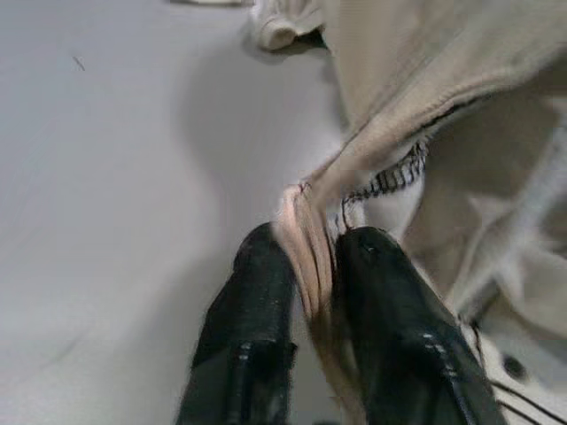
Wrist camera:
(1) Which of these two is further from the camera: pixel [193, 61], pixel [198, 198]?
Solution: Pixel [193, 61].
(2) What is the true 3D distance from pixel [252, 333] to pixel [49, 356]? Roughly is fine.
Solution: About 12 cm.
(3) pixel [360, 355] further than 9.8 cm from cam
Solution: Nope.
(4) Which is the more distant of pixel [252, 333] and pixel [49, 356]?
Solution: Pixel [49, 356].
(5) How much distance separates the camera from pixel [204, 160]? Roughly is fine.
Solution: About 20 cm.
